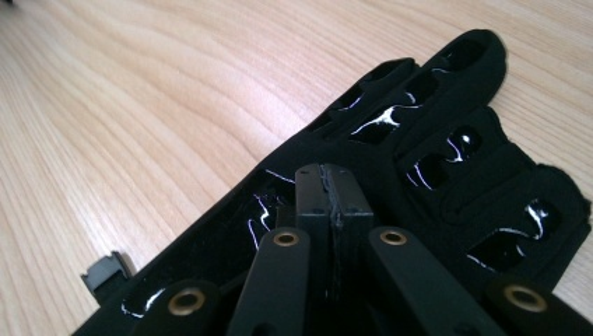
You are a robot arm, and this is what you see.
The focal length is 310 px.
For the log: distance between point x=225, y=119 and point x=413, y=53?
[A] 49 mm
[B] 357 mm
[C] 184 mm
[D] 95 mm
Answer:
D
For the log: distance between point x=302, y=259 and point x=95, y=226?
[A] 46 mm
[B] 68 mm
[C] 100 mm
Answer:
C
For the log: distance between point x=86, y=177 and point x=571, y=140?
[A] 97 mm
[B] 419 mm
[C] 201 mm
[D] 47 mm
Answer:
C
Need depth of point x=225, y=119 from the camera.
[A] 276 mm
[B] 1103 mm
[C] 551 mm
[D] 138 mm
Answer:
D
Camera-to-point x=86, y=177 range?
[A] 269 mm
[B] 554 mm
[C] 1143 mm
[D] 130 mm
Answer:
D
Which one is farther, camera-wise: point x=413, y=53 or point x=95, y=226?
[A] point x=95, y=226
[B] point x=413, y=53
Answer:
B
Is the separation between point x=311, y=24 and the camera under 69 mm?
[A] Yes
[B] No
Answer:
B
